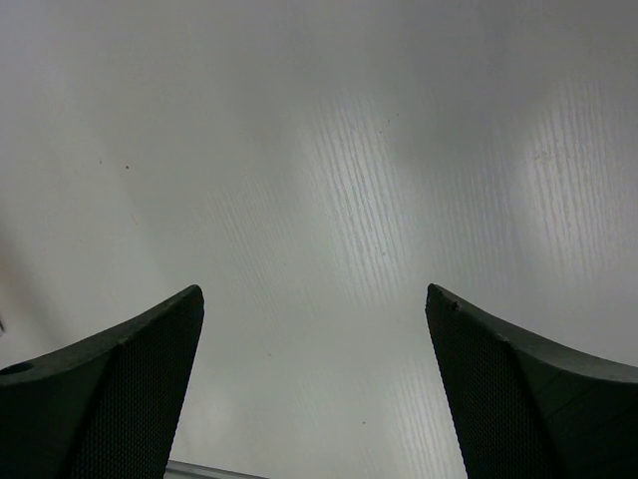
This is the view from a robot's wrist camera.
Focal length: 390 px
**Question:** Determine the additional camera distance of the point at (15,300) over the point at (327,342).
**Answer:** 17.0 centimetres

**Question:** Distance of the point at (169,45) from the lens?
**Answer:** 25.8 centimetres

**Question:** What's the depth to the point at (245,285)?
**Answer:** 31.4 centimetres

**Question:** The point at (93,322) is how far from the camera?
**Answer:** 42.4 centimetres

